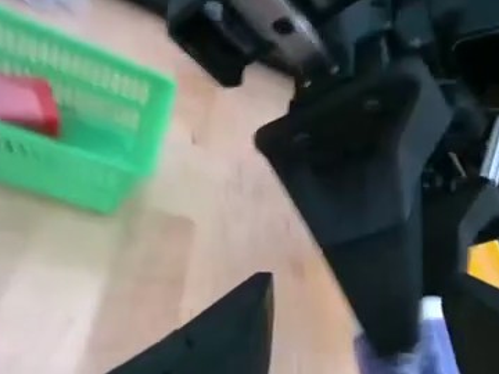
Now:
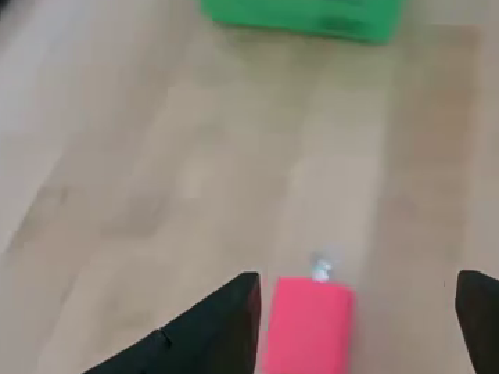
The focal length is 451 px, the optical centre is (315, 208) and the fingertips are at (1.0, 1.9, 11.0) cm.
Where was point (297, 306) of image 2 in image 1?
out of view
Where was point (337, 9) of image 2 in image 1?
[70, 180]
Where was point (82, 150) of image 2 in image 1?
out of view
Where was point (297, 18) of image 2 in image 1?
[24, 179]
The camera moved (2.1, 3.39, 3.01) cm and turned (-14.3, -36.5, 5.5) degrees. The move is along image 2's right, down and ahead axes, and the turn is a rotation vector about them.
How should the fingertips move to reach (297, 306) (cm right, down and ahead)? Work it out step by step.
Same point in image 1: out of view, so can't triangulate
Estimated depth ≈ 18.2 cm
Right of the camera = (x - centre x) × depth / focal length = (297 - 315) × 18.2 / 451 = -0.7 cm
Down from the camera = (y - centre y) × depth / focal length = (306 - 208) × 18.2 / 451 = 4.0 cm
From the fingertips = (right, down, depth) - fingertips = (-0.7, 4.0, 18.2) - (1.0, 1.9, 11.0) = (-1.7, 2.1, 7.2) cm
If I closed now, would that point be between the fingertips? no
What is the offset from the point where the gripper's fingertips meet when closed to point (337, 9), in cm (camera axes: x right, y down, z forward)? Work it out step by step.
Same point in image 1: (70, 180)
Lens distortion: small
Without the rotation = (70, 180) rotated by (14.3, 36.5, -5.5) degrees = (369, 78)
Shift in y = 78 - 9 = 69 px
Pixels from centre = 78 - 208 = -130 px
Depth = (focal length × move down - pixels from centre × move ahead) / shift = (451 × 3.39 - (-130) × 3.01) / 69 = (1528.89 - (-391.3)) / 69 = 1920.19 / 69 = 27.8 cm
Right of the camera = (x - centre x) × depth / focal length = (337 - 315) × 27.8 / 451 = 1.4 cm
Down from the camera = (y - centre y) × depth / focal length = (9 - 208) × 27.8 / 451 = -12.3 cm
From the fingertips = (right, down, depth) - fingertips = (1.4, -12.3, 27.8) - (1.0, 1.9, 11.0) = (0.4, -14.2, 16.8) cm
If I closed now, would that point be between the fingertips? no
